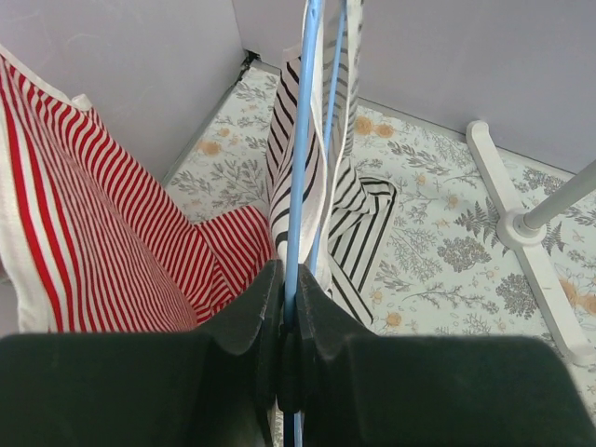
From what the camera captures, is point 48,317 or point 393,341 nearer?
point 393,341

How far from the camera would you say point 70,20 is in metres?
0.380

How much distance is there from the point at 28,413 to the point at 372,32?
2.013 ft

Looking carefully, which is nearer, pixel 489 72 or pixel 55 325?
pixel 55 325

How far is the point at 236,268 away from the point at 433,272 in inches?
11.14

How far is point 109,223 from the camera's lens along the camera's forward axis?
0.980 feet

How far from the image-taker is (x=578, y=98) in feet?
1.583

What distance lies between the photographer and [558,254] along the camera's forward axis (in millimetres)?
523

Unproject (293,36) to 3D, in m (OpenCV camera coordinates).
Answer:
(0.005, -0.324, 0.619)

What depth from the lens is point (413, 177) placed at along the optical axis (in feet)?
1.905

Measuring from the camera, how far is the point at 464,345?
0.108ft

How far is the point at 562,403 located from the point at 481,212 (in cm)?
58.9

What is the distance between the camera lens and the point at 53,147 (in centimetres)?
26.2

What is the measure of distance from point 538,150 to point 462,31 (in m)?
0.240

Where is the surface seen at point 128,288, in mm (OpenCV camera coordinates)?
(-120, 46, 270)

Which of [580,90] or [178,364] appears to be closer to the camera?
[178,364]

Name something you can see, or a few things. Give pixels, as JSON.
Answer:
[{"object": "hanger", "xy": [300, 140]}]

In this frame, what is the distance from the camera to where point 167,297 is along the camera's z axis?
347mm
